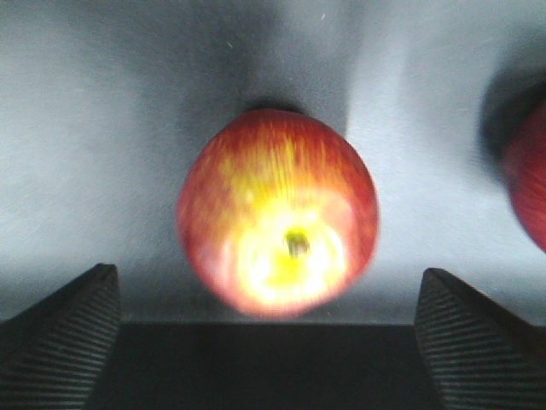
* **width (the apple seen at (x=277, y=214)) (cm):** 6.9
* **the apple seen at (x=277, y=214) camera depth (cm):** 12.8
